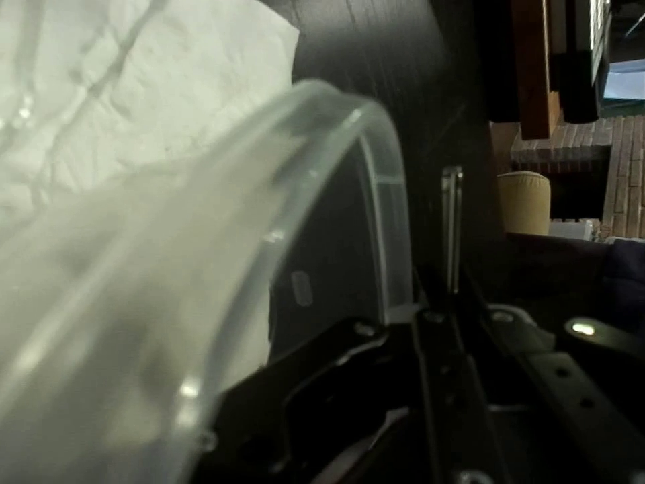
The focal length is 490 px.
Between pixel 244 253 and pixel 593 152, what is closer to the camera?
pixel 244 253

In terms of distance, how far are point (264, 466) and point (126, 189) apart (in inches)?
4.17

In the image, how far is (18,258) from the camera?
13.5 centimetres

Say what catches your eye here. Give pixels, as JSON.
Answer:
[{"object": "spoon handle", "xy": [453, 229]}, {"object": "large clear plastic bowl", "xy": [82, 323]}]

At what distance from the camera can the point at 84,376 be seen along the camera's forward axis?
14.9 centimetres

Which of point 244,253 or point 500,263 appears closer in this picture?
point 244,253

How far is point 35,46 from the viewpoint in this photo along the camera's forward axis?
0.450 feet

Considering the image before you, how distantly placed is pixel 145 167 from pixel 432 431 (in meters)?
0.129

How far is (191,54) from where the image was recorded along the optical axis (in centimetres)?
17.9

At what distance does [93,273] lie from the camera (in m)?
0.152

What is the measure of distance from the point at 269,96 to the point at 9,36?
0.100 meters

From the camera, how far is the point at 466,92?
0.435 m

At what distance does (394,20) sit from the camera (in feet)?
1.033

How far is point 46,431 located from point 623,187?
3176mm

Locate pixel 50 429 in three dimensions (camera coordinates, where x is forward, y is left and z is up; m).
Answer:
(0.141, 0.076, -0.052)

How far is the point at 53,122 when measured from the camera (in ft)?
0.465

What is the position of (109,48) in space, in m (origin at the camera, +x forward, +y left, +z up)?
(0.154, 0.065, 0.059)

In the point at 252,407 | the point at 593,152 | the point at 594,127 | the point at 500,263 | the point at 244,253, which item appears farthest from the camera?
the point at 594,127
